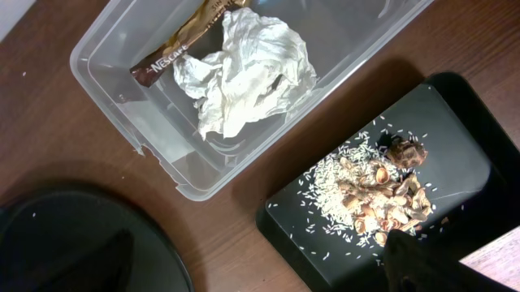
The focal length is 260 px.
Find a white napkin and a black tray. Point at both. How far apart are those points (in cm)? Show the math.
White napkin: at (228, 80), depth ~ 28.9 cm
Black tray: at (470, 169), depth ~ 30.8 cm
Offset across the image ~ 30.0 cm
Depth offset = 30.8 - 28.9 = 1.9 cm
Total distance = sqrt(offset across the image**2 + depth offset**2) = sqrt(30.0**2 + 1.9**2) = 30.1 cm
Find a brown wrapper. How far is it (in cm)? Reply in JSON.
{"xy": [147, 71], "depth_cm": 29.9}
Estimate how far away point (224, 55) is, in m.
0.292
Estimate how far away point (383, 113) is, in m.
0.309
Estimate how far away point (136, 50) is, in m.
0.306
